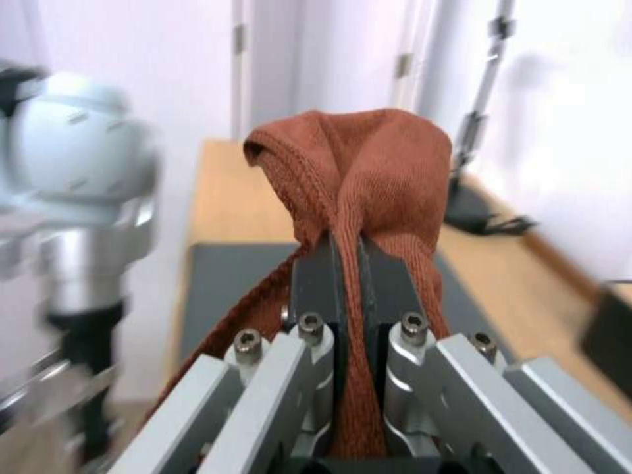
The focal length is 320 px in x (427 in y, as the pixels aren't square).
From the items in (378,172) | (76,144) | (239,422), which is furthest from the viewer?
(76,144)

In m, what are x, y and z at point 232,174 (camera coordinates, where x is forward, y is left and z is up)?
(0.661, 0.172, 0.098)

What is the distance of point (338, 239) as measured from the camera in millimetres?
129

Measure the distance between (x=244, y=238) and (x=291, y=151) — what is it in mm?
368

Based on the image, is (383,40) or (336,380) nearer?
(336,380)

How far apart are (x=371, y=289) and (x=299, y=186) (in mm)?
64

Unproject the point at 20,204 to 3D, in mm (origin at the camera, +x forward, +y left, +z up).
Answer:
(268, 248, 21)

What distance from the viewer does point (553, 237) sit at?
0.62m

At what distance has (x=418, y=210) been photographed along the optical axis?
0.16m

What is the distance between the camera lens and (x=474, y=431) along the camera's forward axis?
2.65 inches

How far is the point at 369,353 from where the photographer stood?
9.9 cm

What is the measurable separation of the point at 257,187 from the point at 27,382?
0.43 metres

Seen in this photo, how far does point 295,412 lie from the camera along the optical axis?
0.07 meters

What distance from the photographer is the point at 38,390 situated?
0.867ft

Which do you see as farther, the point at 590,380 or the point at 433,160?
the point at 590,380

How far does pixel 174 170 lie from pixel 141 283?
0.32 m

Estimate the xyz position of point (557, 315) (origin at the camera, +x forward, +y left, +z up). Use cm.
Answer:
(48.4, -36.7, -8.8)

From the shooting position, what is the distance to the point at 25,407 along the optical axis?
260mm

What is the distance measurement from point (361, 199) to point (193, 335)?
279 mm

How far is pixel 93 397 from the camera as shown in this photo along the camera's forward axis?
11.57 inches

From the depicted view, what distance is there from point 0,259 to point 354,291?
0.30 meters

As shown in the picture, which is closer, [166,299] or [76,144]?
[76,144]

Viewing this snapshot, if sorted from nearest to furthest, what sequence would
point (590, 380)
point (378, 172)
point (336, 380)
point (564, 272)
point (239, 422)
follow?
point (239, 422) < point (336, 380) < point (378, 172) < point (590, 380) < point (564, 272)
